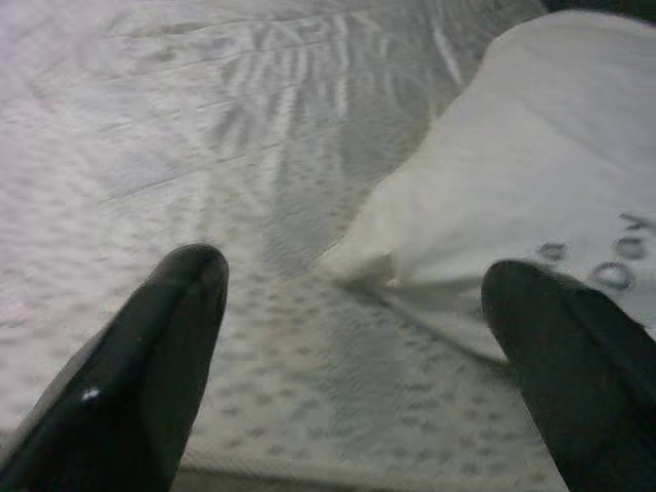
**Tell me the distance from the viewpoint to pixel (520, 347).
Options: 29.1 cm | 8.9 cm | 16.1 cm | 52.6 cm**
8.9 cm

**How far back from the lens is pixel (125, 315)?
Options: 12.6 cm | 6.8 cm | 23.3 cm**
6.8 cm

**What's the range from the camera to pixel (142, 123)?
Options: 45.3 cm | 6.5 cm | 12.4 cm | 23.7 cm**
45.3 cm

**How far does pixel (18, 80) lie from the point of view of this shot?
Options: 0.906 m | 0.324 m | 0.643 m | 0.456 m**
0.456 m

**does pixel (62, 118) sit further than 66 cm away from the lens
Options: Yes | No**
No

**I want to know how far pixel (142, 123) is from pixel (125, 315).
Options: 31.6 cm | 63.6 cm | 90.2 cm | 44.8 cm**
44.8 cm

